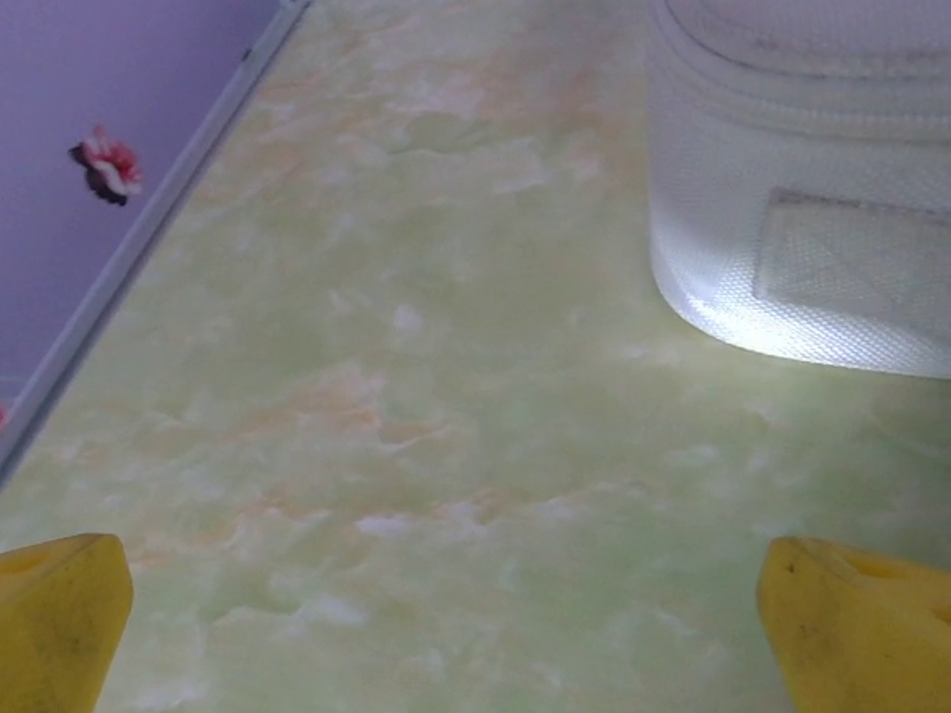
Query: Which way, up or down in the wrist camera picture, should the jaws move so they point straight at the white box located at (806, 155)? Answer in JSON.
Result: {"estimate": "up"}
Query: Would you say the white box located at (806, 155) is left or right of the gripper? Answer in JSON.
Result: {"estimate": "right"}
Query: How far does the hand need to go straight ahead to be even with the white box located at (806, 155), in millimeters? Answer in JSON.
Result: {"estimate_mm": 50}
